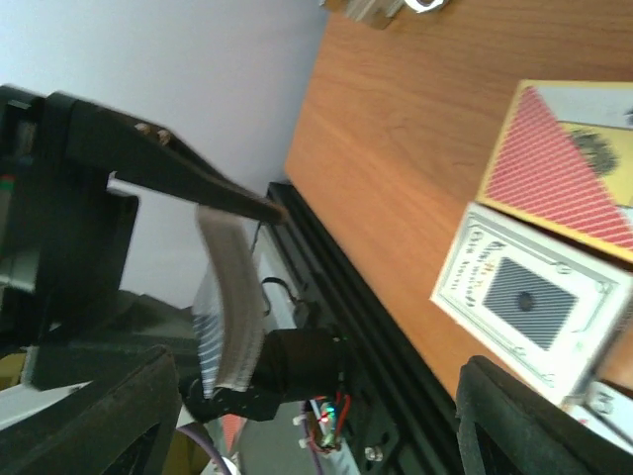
How far apart, point to point, are point (x=585, y=190) and point (x=332, y=341) (cm)? Just the number.
Answer: 23.8
Measure the straight-line distance from point (x=139, y=276) to point (x=57, y=320). [cm] Just the number.
Answer: 47.2
Where along the depth axis is point (x=111, y=134), counting from the camera (cm)? Just the number.
Answer: 12.9
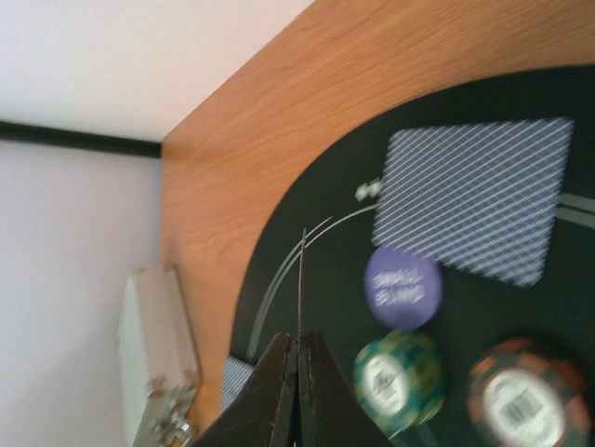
How far apart, point to point, are point (x=7, y=211) and point (x=88, y=305) (cm)? Just the number.
Answer: 20.6
Measure the straight-line distance from point (x=119, y=80) to point (x=48, y=219). [cm] Just the number.
Answer: 34.9
Where along the depth axis is point (x=48, y=219), counting from the camera (cm)? Just the number.
Answer: 62.9
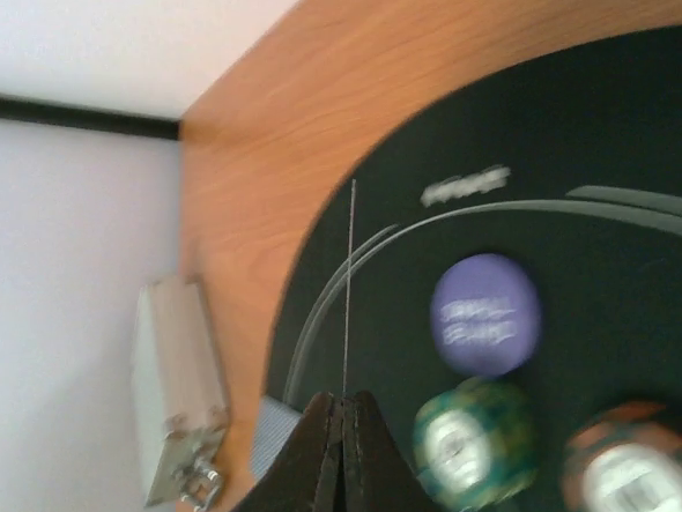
How far apart, point to point, are point (x=46, y=505) and point (x=118, y=59) (cm)? Just the number.
Answer: 62.4
Measure the straight-line distance from point (x=566, y=429) to point (x=235, y=455). [cm] Just the number.
Answer: 38.0
Where along the depth axis is point (x=407, y=284), counting from the camera (cm)? Just the number.
Answer: 22.0
